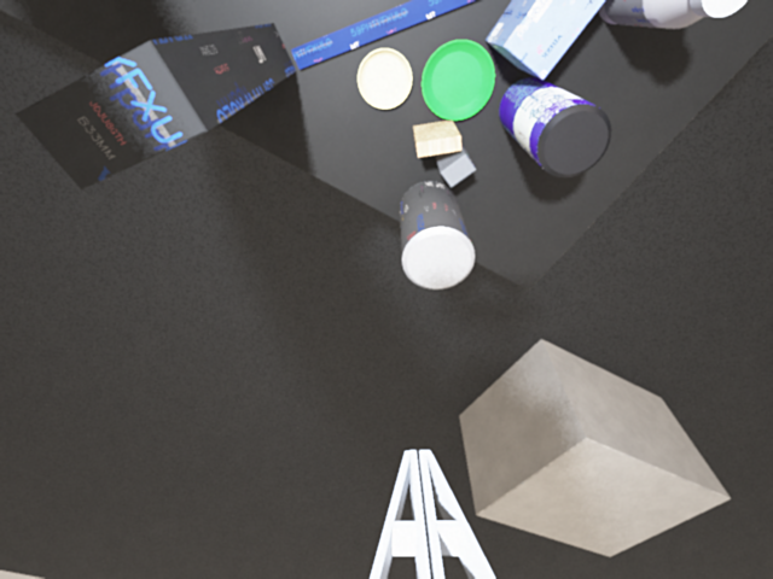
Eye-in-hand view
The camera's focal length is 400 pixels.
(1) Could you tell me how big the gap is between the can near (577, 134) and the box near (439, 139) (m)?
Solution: approximately 0.047 m
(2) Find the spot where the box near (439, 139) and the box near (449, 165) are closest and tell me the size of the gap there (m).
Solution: approximately 0.005 m
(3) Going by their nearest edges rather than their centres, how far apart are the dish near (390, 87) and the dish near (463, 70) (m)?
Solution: approximately 0.010 m
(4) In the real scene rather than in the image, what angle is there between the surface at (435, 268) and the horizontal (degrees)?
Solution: approximately 0 deg
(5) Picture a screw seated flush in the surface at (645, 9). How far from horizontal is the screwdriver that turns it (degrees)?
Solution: approximately 0 deg
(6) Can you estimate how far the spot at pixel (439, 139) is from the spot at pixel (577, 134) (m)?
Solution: approximately 0.118 m
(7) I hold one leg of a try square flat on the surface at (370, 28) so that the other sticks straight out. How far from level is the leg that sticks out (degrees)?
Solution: approximately 90 deg
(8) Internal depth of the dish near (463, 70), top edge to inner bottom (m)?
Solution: approximately 0.008 m
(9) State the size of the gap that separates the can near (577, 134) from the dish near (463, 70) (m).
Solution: approximately 0.014 m
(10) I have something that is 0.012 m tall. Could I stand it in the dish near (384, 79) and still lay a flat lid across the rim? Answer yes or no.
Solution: no
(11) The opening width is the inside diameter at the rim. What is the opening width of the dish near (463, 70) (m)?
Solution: approximately 0.066 m
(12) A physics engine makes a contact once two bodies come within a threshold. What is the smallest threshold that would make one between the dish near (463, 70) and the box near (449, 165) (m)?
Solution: approximately 0.018 m
